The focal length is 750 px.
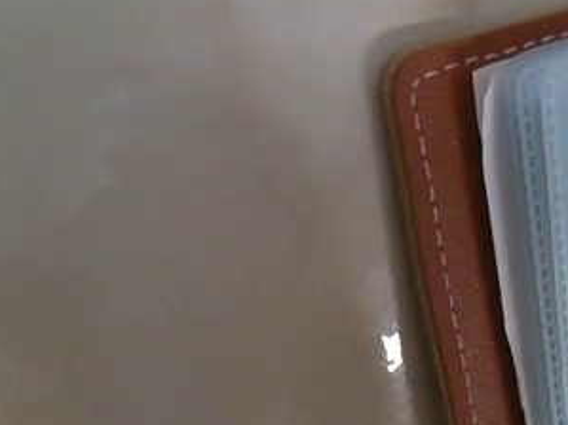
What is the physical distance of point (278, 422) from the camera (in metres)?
0.095

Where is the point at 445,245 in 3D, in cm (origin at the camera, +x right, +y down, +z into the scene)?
(2.0, 0.4, 9.3)

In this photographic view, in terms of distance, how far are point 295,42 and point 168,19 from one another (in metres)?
0.014

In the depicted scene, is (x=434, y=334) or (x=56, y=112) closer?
(x=56, y=112)

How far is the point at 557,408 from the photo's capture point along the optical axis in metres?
0.100

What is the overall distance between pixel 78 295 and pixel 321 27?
0.040m

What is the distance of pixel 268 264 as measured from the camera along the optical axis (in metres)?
0.090

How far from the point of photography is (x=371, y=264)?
0.311ft

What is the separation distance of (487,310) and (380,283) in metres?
0.015

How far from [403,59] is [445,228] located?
0.021 m

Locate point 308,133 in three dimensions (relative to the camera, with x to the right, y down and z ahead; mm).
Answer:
(3, -9, 88)

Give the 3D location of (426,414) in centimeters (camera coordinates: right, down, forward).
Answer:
(2.0, 2.9, 10.4)

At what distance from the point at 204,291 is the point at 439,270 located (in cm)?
3.0

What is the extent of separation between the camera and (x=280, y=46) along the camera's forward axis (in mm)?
84

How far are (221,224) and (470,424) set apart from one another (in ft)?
0.152

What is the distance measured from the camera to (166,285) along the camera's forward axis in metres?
0.085

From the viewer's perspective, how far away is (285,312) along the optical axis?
0.301 ft

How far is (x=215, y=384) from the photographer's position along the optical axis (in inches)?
3.56

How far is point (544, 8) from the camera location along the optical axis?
0.315 feet
